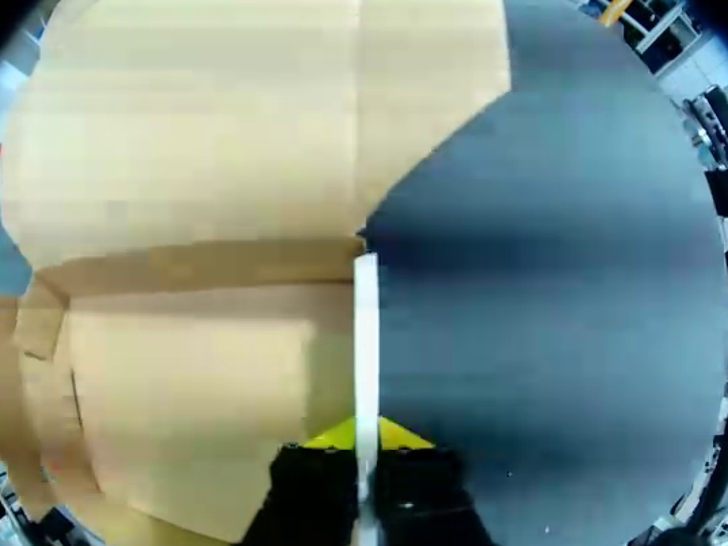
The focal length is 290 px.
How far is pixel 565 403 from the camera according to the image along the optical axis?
0.103 m

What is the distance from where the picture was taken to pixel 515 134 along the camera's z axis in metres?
0.127

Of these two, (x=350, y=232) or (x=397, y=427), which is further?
(x=350, y=232)

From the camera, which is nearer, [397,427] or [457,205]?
[397,427]

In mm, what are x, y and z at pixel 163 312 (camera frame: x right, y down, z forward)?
(-95, 15, 110)

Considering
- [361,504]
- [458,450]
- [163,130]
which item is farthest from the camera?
[163,130]

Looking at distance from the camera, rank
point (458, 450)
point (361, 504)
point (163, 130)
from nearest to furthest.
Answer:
point (361, 504)
point (458, 450)
point (163, 130)

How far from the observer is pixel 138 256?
4.53 inches

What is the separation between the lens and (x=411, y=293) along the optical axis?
4.38 inches

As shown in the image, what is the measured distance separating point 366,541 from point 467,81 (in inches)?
9.24

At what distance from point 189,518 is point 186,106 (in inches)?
9.74

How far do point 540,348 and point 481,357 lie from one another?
3.1 cm

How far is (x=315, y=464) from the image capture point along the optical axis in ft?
0.215

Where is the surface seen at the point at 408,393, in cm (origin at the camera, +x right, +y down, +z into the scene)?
(1.8, 4.7, 10.4)

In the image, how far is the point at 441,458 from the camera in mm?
68

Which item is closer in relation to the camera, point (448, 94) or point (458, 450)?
point (458, 450)

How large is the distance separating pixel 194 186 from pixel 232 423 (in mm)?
115

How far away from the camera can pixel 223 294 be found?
0.111m

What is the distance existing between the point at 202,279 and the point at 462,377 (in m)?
0.120

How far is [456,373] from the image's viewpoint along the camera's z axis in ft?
0.346

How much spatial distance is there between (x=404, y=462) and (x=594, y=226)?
5.99 inches

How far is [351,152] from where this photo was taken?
4.84 inches

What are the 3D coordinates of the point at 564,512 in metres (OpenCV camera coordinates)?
(0.123, 0.137, 0.090)
